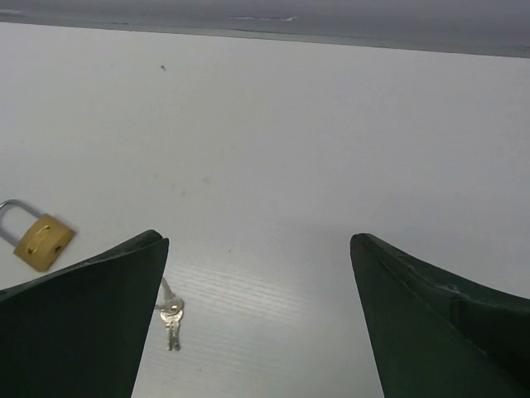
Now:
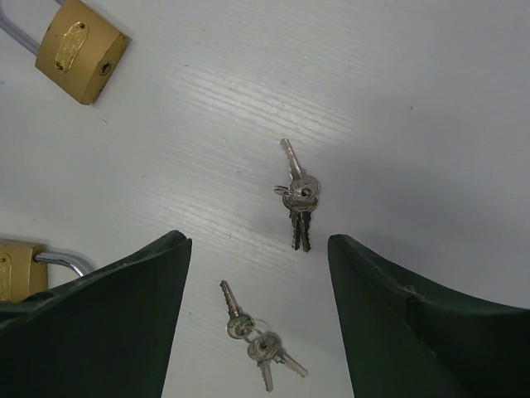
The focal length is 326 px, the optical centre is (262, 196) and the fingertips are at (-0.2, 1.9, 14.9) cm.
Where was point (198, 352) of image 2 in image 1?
out of view
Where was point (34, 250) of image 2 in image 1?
out of view
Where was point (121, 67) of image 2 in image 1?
[68, 248]
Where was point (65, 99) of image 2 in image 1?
[28, 272]
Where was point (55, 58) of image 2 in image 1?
[27, 246]
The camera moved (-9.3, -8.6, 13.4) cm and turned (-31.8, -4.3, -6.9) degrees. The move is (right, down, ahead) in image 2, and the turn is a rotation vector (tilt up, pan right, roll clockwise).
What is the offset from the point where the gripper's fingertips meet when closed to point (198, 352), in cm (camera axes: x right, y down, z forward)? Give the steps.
Same point in image 1: out of view, so can't triangulate
Depth ≈ 24.6 cm
Right of the camera = (x - centre x) · depth / focal length = (198 - 262) · 24.6 / 326 = -4.8 cm
Down from the camera = (y - centre y) · depth / focal length = (352 - 196) · 24.6 / 326 = 11.8 cm
From the fingertips = (right, down, depth) - fingertips = (-4.8, 11.8, 24.6) - (-0.2, 1.9, 14.9) = (-4.6, 9.9, 9.7) cm
Between the fingers? no
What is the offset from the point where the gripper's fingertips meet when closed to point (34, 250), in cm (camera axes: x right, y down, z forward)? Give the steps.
Same point in image 1: out of view, so can't triangulate
Depth ≈ 24.9 cm
Right of the camera ≈ -17.7 cm
Down from the camera ≈ 4.2 cm
From the fingertips = (right, down, depth) - fingertips = (-17.7, 4.2, 24.9) - (-0.2, 1.9, 14.9) = (-17.5, 2.3, 10.0) cm
Between the fingers? no
